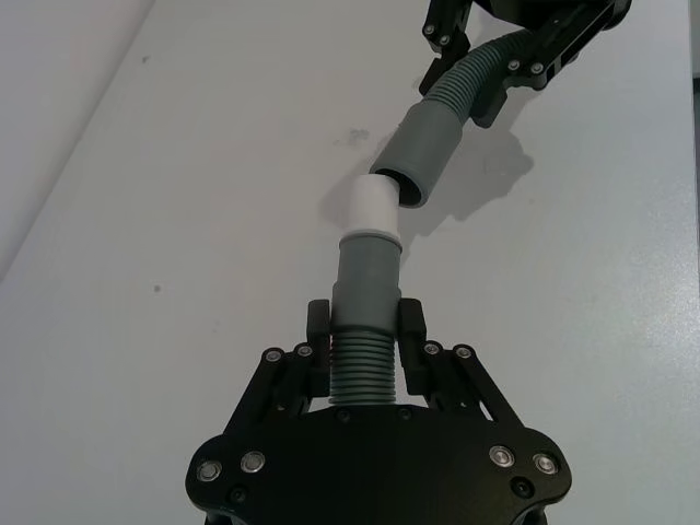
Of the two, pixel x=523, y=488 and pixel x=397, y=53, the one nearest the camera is pixel x=523, y=488.
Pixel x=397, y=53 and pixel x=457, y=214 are 6.9 in apart.
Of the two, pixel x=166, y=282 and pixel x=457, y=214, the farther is pixel x=166, y=282.
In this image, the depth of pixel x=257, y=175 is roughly 13.7 in.
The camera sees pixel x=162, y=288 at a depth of 12.6 in.
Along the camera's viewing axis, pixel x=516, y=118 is 11.7 in out.
